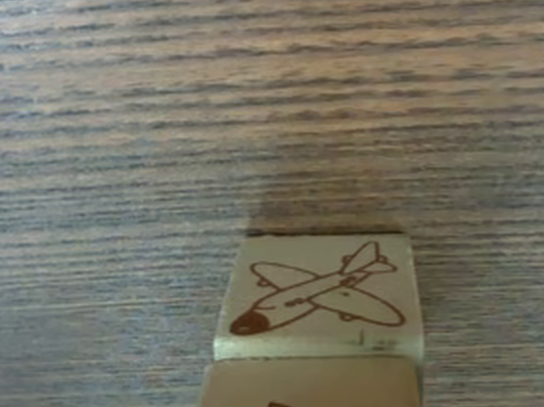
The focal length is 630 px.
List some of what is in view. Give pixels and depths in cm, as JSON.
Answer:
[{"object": "tower", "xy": [309, 378], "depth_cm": 8.5}, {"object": "aeroplane", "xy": [316, 295], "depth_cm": 9.7}]

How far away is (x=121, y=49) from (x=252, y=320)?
0.047 metres

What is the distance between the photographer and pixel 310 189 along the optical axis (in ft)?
0.363

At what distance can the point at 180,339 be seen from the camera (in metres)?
0.130

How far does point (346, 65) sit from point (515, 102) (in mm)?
28

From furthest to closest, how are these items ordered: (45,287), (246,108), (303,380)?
(45,287) > (246,108) > (303,380)

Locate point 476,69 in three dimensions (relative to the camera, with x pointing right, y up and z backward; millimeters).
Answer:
(33, 21, -97)

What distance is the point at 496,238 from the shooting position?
11.1 centimetres

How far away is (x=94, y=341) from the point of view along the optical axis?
133mm

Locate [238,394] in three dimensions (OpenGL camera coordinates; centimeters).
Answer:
(-0.4, -2.5, -8.3)

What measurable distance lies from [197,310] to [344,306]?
0.041 meters

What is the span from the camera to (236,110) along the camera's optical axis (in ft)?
0.346

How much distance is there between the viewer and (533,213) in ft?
0.354

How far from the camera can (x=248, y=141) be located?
10.8cm

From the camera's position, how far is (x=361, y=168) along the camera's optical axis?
0.353 feet

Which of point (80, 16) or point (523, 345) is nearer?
point (80, 16)

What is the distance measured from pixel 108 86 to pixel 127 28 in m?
0.010

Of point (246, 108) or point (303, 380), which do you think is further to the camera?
point (246, 108)
